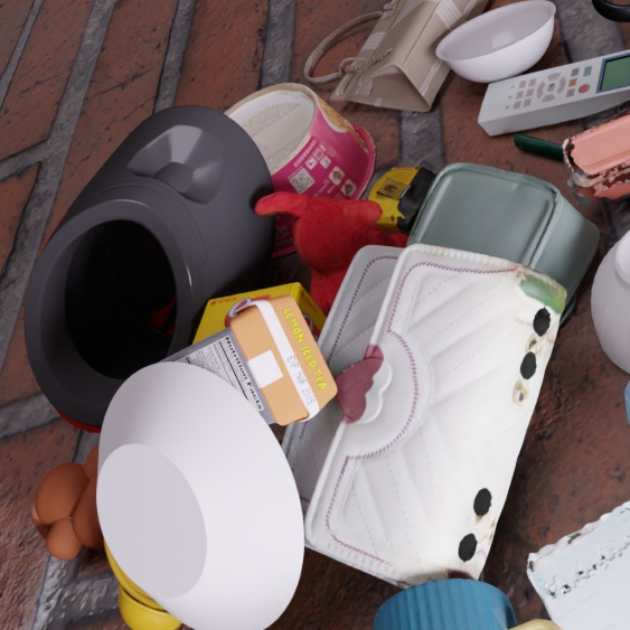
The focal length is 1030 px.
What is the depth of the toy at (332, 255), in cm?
79.2
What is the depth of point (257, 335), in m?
0.720
